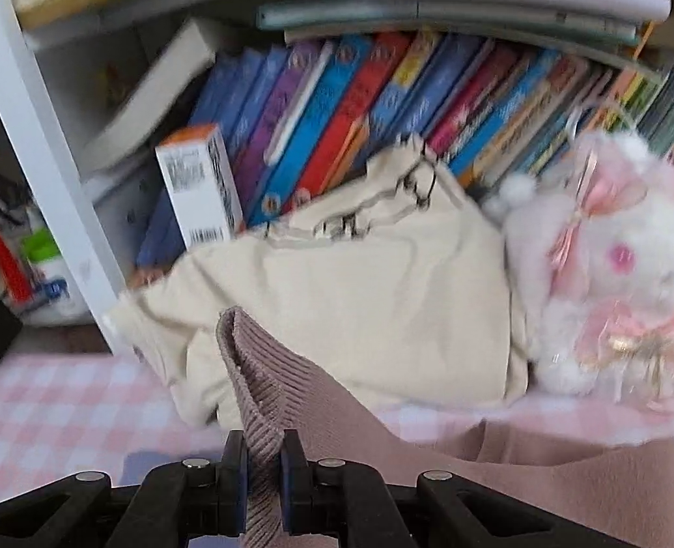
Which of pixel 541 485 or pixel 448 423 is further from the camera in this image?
pixel 448 423

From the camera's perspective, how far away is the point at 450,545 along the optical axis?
6.7 cm

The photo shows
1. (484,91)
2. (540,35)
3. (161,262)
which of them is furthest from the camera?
(161,262)

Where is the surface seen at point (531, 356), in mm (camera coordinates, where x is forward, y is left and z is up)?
(321, -139, -54)

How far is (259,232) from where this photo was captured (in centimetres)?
38.4

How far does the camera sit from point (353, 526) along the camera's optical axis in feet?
0.23

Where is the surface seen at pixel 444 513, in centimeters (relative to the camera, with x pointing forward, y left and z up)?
(7.2, -1.9, -3.9)

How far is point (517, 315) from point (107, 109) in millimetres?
418

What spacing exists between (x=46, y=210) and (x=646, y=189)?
44.9 centimetres

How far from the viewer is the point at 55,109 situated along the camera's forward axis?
34.0cm

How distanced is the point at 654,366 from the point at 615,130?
0.623 ft

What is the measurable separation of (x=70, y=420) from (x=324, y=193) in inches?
11.91

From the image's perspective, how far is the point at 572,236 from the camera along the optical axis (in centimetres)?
28.4

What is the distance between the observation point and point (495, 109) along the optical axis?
0.36 meters

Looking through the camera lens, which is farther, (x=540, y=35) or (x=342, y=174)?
(x=342, y=174)

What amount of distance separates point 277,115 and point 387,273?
0.535 feet

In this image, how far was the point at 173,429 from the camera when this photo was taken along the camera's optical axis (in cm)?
35.0

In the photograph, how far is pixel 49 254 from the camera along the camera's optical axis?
466mm

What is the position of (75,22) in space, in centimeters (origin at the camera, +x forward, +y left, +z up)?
(35.0, 22.2, 23.6)

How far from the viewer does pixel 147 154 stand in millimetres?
472

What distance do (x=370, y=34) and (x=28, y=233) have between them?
1.702 ft

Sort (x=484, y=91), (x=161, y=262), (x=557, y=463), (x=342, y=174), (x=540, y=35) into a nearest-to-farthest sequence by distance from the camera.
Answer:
(x=557, y=463) < (x=540, y=35) < (x=484, y=91) < (x=342, y=174) < (x=161, y=262)

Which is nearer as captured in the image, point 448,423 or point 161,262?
point 448,423
